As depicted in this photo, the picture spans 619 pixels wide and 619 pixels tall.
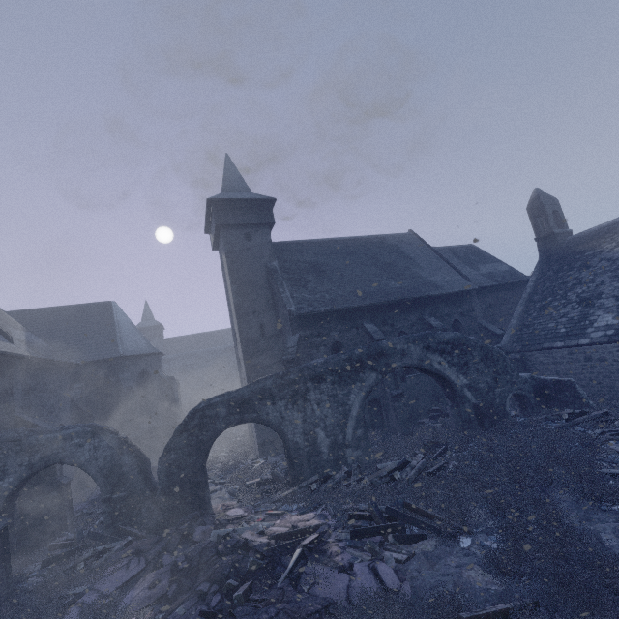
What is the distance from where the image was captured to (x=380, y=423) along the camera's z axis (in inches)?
663

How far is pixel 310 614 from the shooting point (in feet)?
17.7

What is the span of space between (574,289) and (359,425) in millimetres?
14947

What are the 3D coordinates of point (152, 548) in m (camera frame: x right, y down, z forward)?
(-4.41, 6.72, 8.69)

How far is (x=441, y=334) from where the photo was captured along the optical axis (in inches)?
549

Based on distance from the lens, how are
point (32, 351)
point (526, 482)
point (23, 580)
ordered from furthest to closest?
1. point (32, 351)
2. point (23, 580)
3. point (526, 482)

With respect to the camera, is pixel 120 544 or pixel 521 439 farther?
pixel 521 439

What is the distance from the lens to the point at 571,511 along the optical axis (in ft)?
23.6

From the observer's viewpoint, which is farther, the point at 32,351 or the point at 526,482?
the point at 32,351

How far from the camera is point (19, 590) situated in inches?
332

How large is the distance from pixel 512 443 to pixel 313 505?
724 cm

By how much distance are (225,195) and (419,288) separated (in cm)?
1375

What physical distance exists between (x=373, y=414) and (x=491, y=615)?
40.0ft

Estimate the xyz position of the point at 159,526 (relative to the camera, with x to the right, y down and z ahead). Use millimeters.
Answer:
(-4829, 6972, 9938)

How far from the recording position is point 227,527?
31.6ft

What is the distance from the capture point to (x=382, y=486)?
998 cm

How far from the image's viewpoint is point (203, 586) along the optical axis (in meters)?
6.48

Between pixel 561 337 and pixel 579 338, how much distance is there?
3.11ft

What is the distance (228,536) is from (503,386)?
12.8 m

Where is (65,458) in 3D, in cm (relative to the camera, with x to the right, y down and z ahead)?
(-837, 512, 1060)

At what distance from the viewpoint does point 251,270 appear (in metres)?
19.1

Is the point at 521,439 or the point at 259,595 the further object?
the point at 521,439

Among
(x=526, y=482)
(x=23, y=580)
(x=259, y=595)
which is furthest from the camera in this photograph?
(x=23, y=580)
